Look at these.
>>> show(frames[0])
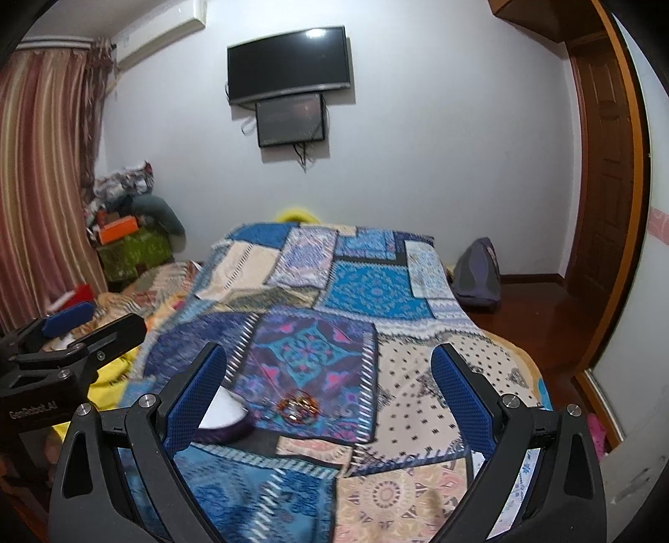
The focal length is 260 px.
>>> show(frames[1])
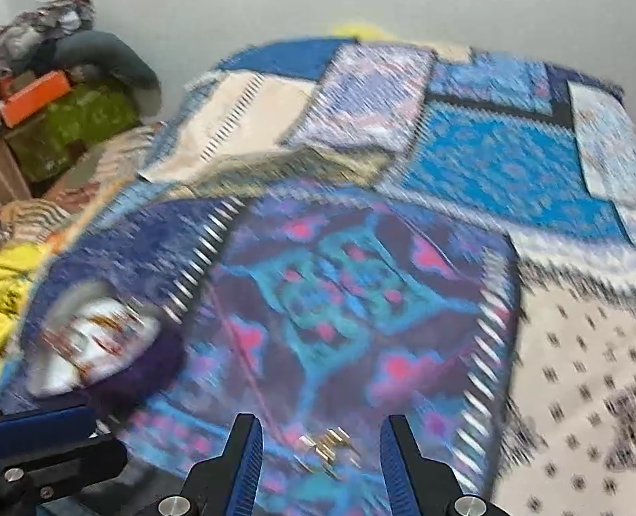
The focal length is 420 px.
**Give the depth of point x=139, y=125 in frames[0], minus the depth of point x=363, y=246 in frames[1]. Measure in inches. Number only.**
42.1

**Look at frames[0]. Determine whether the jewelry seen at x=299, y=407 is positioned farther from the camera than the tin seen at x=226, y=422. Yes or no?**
Yes.

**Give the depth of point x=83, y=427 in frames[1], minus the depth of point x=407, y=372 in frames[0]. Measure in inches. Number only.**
-6.9

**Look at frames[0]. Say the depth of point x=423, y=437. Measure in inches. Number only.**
8.4

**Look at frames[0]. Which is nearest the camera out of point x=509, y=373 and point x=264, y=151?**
point x=509, y=373

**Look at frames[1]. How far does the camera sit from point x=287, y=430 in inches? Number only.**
8.1

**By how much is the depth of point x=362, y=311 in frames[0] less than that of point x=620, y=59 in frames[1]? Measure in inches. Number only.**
16.6

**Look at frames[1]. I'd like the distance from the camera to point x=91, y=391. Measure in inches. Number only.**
8.0

